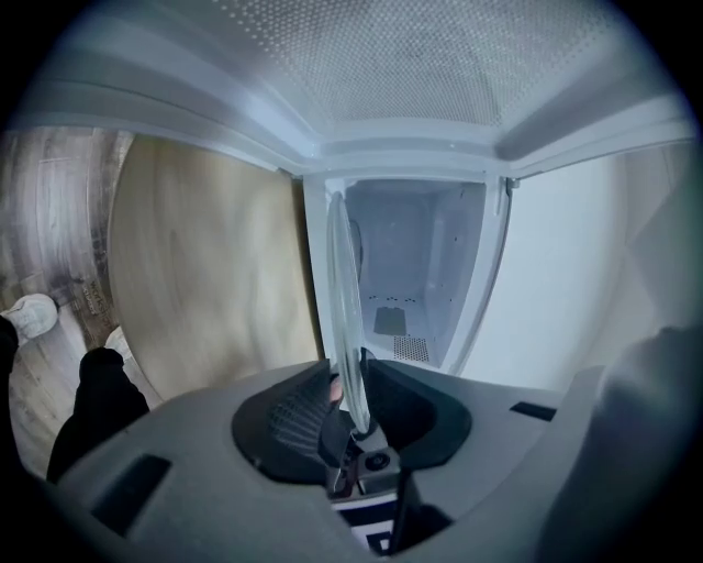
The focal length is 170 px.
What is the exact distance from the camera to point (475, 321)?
0.635 ft

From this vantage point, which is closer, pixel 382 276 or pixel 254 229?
pixel 254 229

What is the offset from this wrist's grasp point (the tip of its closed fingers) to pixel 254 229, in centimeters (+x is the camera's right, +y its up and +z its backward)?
(-9.4, 9.8, -2.1)

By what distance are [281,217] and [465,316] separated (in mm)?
259

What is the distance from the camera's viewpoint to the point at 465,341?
0.210m

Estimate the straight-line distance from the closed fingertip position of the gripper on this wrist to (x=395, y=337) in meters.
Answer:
0.239

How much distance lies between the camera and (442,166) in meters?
0.124

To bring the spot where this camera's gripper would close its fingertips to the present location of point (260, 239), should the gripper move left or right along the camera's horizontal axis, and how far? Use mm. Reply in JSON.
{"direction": "left", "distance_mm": 92}

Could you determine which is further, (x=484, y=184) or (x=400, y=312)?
(x=400, y=312)

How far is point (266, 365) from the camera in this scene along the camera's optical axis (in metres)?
0.159

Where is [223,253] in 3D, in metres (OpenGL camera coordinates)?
(-0.094, 0.019, -0.104)

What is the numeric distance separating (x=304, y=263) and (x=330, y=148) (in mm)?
150

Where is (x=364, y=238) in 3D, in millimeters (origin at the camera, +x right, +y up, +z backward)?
(34, 110, -426)

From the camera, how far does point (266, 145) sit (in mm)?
87

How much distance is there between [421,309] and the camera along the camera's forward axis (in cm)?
41.0

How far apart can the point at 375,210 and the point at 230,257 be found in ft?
1.165

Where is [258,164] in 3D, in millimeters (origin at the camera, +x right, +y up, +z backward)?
(-77, 96, -111)

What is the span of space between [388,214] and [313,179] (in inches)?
10.42

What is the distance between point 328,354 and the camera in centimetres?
28.4

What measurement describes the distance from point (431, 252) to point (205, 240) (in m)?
0.423

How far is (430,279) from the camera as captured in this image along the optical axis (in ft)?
1.323

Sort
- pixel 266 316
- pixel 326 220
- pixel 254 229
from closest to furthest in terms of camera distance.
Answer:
pixel 254 229 < pixel 266 316 < pixel 326 220

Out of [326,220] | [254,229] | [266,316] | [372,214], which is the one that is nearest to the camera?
[254,229]

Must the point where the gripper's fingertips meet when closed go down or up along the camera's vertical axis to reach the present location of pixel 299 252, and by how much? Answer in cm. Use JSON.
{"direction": "up", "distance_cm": 9.0}

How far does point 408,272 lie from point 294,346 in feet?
1.119

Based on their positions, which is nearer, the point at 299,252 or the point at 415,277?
the point at 299,252

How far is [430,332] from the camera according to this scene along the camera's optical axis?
1.070 ft
